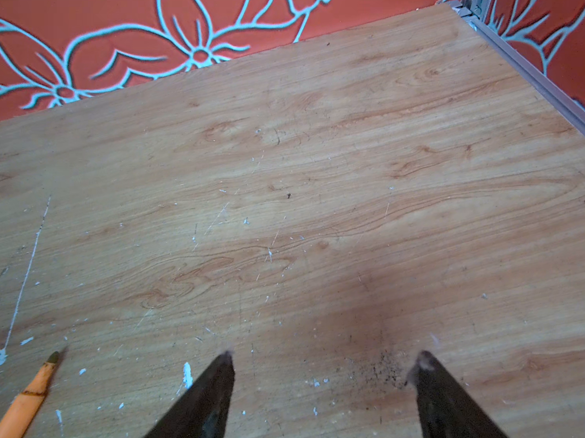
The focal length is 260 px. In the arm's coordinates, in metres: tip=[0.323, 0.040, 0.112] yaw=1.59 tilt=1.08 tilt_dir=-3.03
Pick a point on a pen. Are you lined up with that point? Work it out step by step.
Pen: pixel (12, 416)
Where the gripper would land if lowered straight down: (346, 385)
Gap right in the image ≈ -0.231 m
Gap up in the image ≈ -0.015 m
Image right, in the arm's axes = (cos(yaw), sin(yaw)) = (cos(1.59), sin(1.59)) = (-0.019, 1.000)
Image up, in the arm's axes = (-sin(yaw), cos(yaw)) = (-1.000, -0.019)
Move = gap right × image right + gap up × image up = -0.231 × (-0.019, 1.000) + (-0.015) × (-1.000, -0.019) = (0.019, -0.231) m
Target = tip + move = (0.323, 0.040) + (0.019, -0.231) = (0.342, -0.191) m
Distance to move = √(0.019² + (-0.231)²) = 0.232 m
Lined up (within 0.02 m)? 0.232 ≥ 0.02, so no
